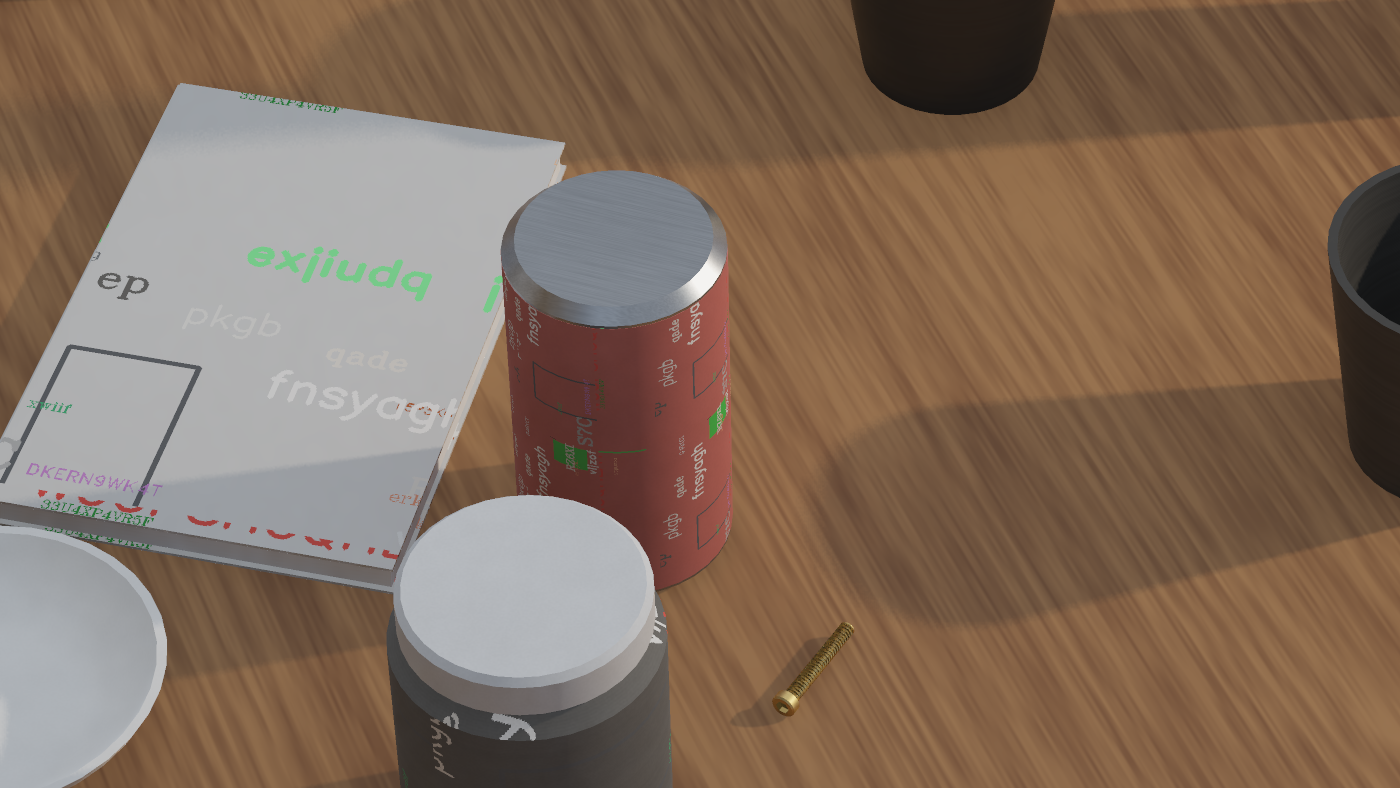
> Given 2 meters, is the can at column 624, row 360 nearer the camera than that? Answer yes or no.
yes
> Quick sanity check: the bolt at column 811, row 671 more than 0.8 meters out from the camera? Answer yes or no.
yes
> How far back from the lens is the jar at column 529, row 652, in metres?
1.21 meters
